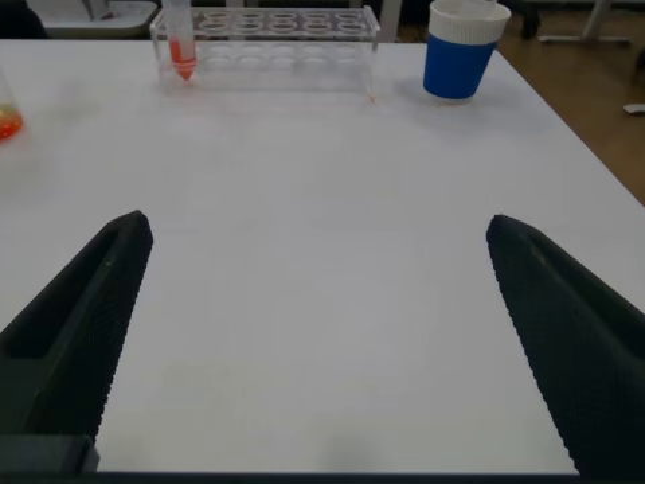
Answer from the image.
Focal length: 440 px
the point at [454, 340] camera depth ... 27.4 cm
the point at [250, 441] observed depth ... 21.9 cm
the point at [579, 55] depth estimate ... 267.3 cm
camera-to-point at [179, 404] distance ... 23.0 cm
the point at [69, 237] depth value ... 31.3 cm
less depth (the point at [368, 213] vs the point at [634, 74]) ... the point at [368, 213]
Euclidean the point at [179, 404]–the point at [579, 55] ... 313.6 cm
